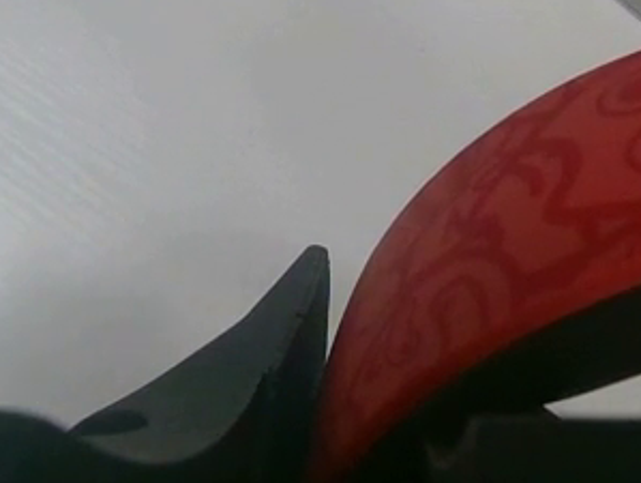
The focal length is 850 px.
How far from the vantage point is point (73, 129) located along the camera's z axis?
1.265 feet

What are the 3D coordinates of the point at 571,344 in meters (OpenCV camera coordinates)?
(0.020, 0.008, 0.066)

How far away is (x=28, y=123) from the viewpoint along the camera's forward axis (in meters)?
0.380

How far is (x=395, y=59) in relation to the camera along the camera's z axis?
1.455ft

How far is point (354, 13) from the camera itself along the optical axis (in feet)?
1.434

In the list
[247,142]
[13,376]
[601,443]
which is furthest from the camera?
[247,142]

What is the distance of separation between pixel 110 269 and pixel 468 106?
0.679ft

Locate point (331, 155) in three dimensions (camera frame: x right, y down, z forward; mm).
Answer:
(6, -44, 427)

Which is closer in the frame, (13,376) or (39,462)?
(39,462)

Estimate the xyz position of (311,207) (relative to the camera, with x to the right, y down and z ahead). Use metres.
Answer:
(-0.004, -0.018, 0.421)

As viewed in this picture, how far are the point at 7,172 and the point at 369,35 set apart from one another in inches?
7.50

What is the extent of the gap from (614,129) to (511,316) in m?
0.017

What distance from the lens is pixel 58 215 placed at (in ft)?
1.251

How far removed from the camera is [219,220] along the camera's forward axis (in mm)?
405

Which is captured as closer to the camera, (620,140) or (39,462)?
(39,462)

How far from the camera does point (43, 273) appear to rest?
0.378 meters

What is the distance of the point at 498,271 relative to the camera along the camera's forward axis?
2.72 inches

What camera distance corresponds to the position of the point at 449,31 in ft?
1.495

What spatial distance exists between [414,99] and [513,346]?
0.389 metres

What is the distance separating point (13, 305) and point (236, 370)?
0.309 metres

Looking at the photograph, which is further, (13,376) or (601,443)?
(13,376)

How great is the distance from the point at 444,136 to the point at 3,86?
8.62 inches

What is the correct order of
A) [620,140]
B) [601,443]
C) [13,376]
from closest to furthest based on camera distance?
[601,443], [620,140], [13,376]
